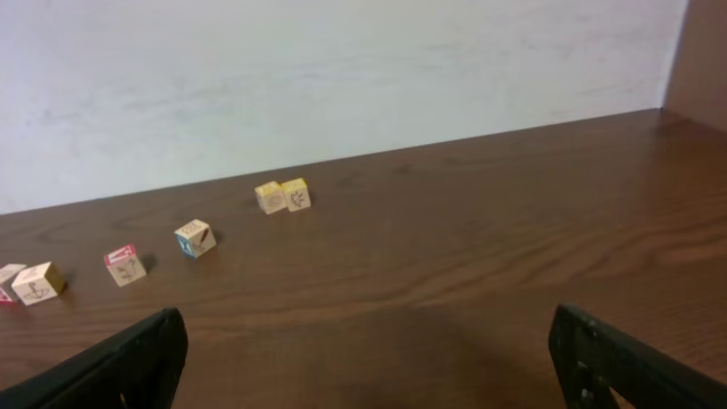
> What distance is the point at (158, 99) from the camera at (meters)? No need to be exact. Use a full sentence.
From the lens, the point at (158, 99) is about 0.54 m away.
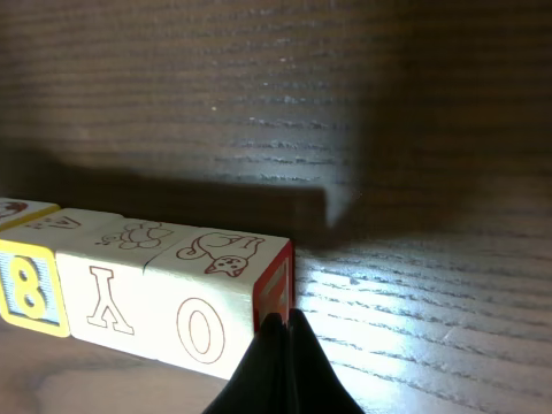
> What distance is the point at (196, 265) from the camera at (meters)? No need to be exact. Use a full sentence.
From the lens, the point at (196, 265) is about 0.10 m away.
